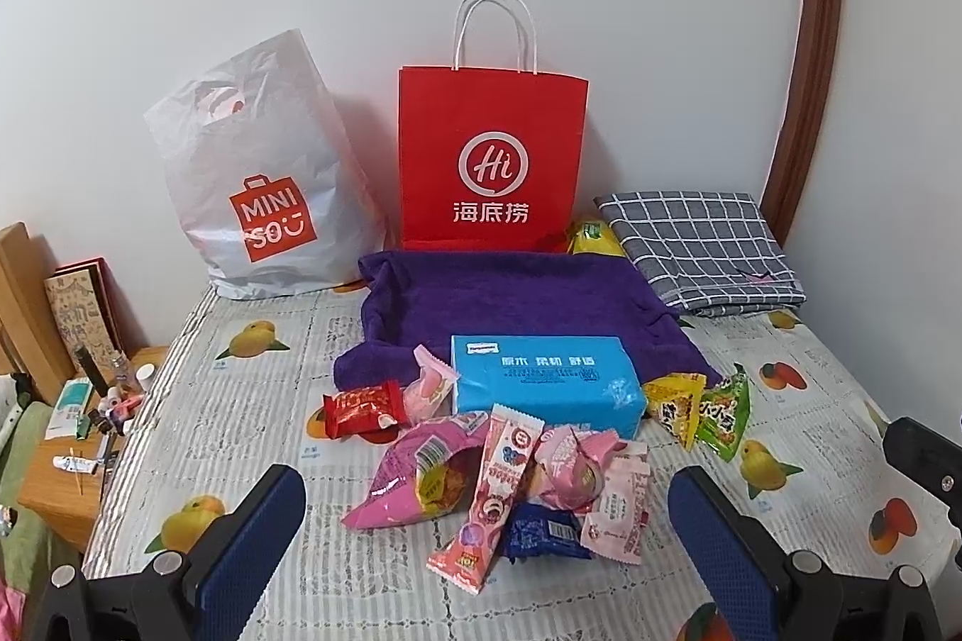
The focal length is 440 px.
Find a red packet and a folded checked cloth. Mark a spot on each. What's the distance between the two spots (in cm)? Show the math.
Red packet: at (360, 410), depth ≈ 34.7 cm
Folded checked cloth: at (699, 247), depth ≈ 62.1 cm
Offset across the image ≈ 49.0 cm
Depth offset = 62.1 − 34.7 = 27.4 cm
Straight-line distance = √(offset across the image² + depth offset²) = √(49.0² + 27.4²) = 56.1 cm
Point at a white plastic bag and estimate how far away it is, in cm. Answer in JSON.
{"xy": [256, 185], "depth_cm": 42.2}
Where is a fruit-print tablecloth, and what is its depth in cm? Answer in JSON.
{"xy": [494, 632], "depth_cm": 23.3}
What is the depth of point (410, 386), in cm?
37.6
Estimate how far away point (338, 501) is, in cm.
30.5
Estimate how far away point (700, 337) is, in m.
0.511
